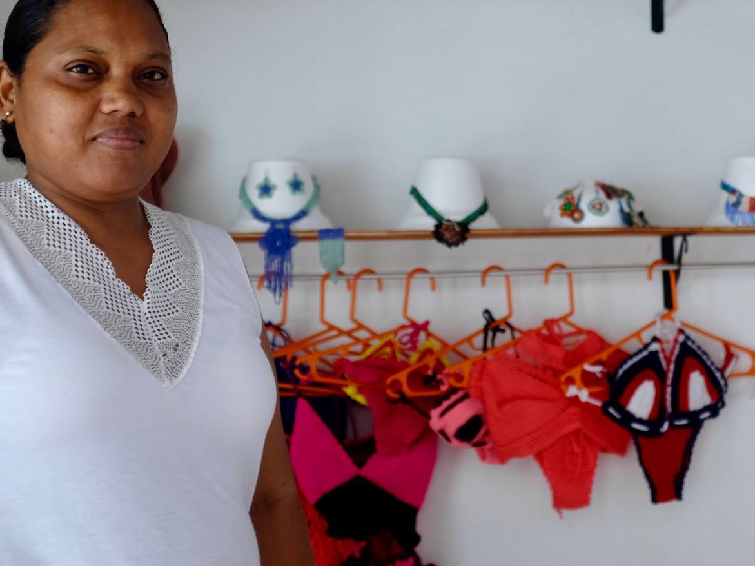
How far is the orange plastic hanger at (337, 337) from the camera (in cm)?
250.0
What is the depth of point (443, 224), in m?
2.318
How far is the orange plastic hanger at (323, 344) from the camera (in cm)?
244.1
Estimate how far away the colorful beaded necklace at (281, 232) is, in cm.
234.4
